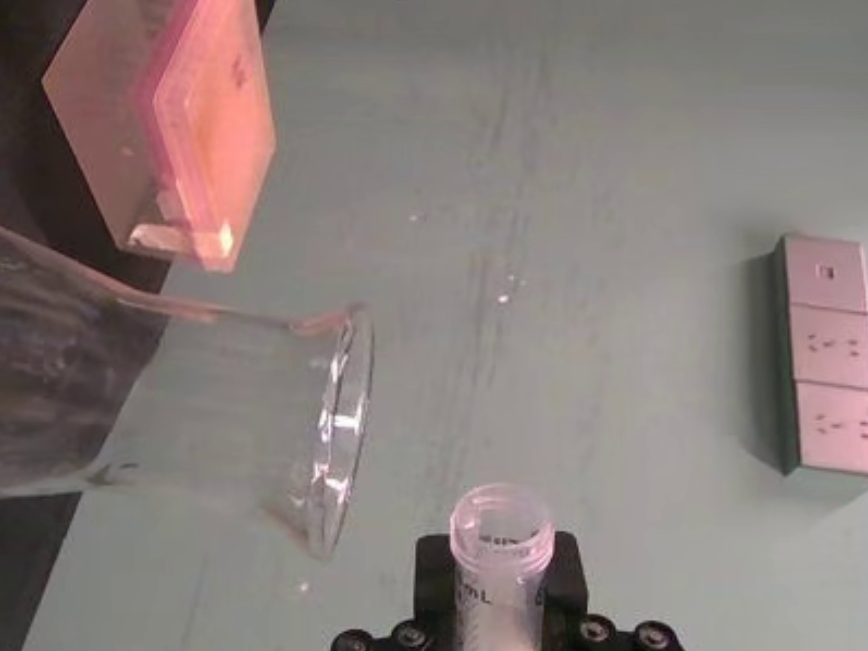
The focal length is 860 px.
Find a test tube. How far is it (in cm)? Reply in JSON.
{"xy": [501, 525], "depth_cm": 15.2}
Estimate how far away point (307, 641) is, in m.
0.70
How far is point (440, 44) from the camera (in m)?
1.05
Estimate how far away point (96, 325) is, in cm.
14.4
